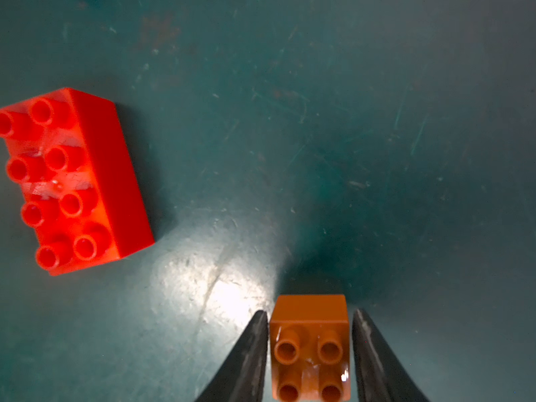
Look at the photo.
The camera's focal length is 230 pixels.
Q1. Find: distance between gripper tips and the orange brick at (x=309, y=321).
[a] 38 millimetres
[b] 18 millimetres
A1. [b]

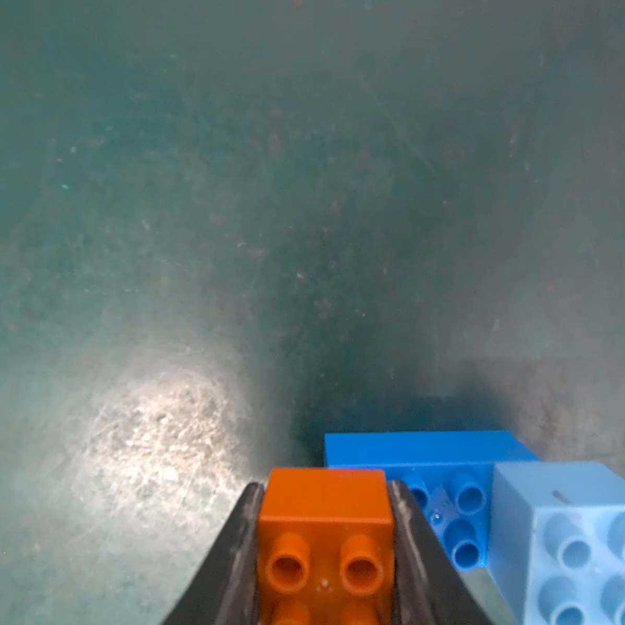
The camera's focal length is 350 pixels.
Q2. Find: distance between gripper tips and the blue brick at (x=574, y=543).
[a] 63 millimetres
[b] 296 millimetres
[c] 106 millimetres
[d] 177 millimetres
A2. [a]

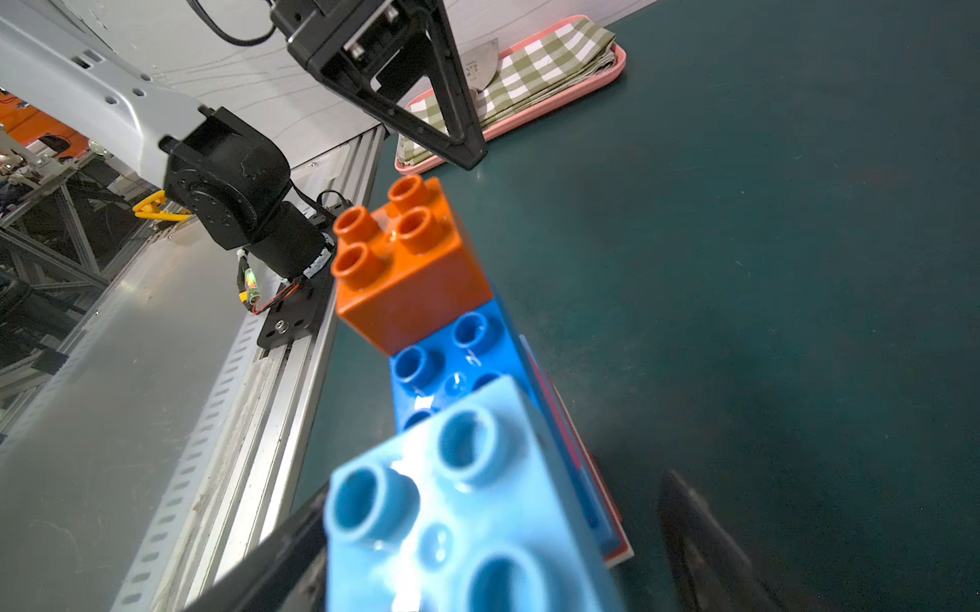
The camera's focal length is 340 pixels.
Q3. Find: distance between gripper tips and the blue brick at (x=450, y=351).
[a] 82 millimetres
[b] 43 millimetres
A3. [b]

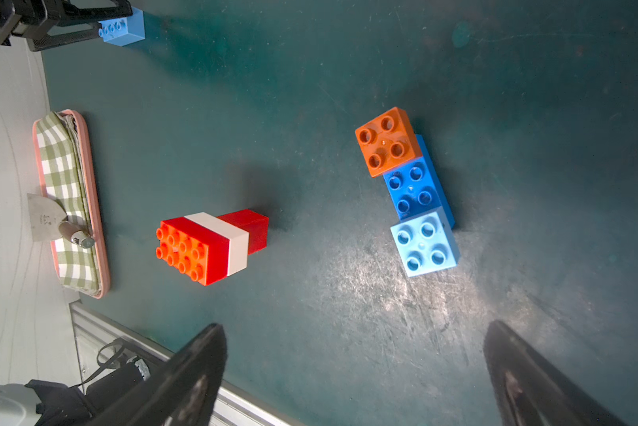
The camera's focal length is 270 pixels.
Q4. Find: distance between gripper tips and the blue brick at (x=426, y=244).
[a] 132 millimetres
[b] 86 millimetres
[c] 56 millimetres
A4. [b]

